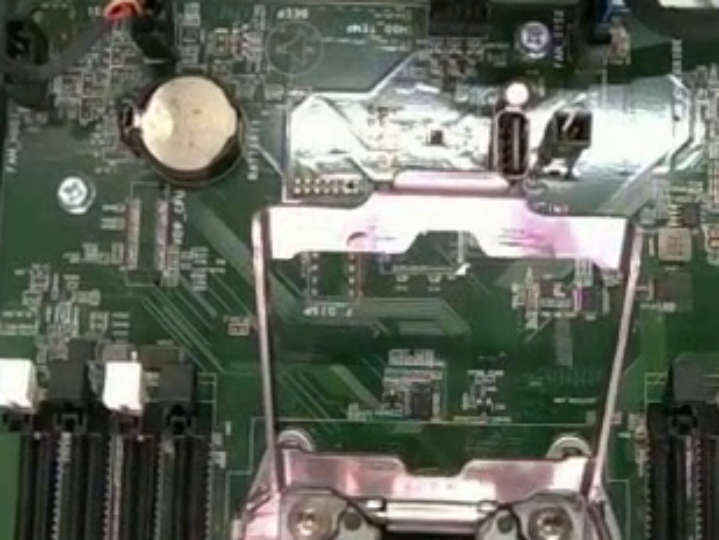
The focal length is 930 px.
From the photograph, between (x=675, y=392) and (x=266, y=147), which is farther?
(x=266, y=147)

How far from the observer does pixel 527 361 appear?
0.608ft

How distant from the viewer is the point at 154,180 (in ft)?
0.64

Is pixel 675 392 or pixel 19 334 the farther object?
pixel 19 334

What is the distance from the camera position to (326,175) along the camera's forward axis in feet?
0.64

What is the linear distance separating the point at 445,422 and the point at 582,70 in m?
0.08

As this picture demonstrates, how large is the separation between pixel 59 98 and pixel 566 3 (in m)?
0.11

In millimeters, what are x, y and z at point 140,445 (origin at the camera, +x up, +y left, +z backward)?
(-35, 43, -182)

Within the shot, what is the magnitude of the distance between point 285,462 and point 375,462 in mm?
19

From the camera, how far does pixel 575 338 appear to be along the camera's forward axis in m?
0.19

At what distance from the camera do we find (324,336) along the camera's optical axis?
0.617ft

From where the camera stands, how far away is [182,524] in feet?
0.59

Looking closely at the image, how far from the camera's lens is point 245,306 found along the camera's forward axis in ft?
0.62

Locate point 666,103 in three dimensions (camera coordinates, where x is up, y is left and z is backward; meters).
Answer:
(0.035, -0.065, -0.194)

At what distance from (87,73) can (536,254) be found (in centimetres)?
10.2

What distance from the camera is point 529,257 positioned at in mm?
188

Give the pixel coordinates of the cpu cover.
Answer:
(443, 212)
